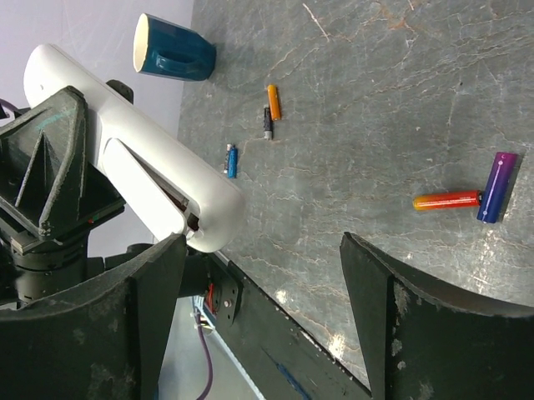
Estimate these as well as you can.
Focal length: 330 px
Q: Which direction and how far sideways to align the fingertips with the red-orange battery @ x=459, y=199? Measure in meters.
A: Close to 0.128 metres right.
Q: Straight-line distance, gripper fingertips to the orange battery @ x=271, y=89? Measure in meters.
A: The fingertips are 0.278 metres from the orange battery @ x=271, y=89.
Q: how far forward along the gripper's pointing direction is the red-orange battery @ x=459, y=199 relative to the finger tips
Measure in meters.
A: About 0.051 metres, forward only.
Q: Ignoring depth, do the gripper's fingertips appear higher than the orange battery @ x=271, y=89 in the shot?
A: No.
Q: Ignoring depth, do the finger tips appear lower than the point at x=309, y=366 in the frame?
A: No.
